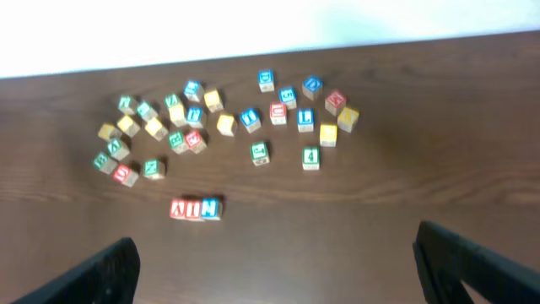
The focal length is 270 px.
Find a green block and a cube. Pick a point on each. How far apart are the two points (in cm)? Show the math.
Green block: pixel (259, 151), depth ~ 51.9 cm
Cube: pixel (250, 119), depth ~ 54.9 cm
Offset across the image ~ 6.7 cm
Depth offset = 54.9 - 51.9 = 3.0 cm
Total distance = sqrt(offset across the image**2 + depth offset**2) = sqrt(6.7**2 + 3.0**2) = 7.3 cm
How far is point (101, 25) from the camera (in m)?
0.595
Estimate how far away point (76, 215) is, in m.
0.564
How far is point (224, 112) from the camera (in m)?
0.602
